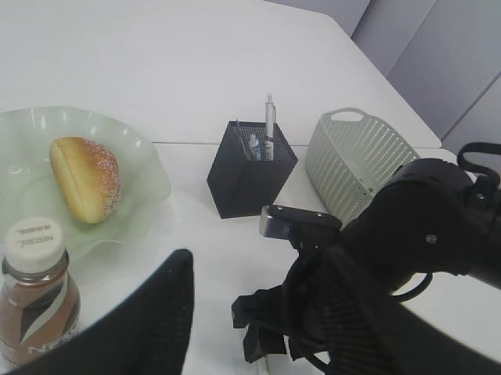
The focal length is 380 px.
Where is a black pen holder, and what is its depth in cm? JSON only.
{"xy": [244, 183], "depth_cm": 46.2}
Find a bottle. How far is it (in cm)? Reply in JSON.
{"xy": [41, 294], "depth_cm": 24.8}
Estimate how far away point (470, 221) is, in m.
0.25
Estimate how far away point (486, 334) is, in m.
0.52
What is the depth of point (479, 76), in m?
1.01
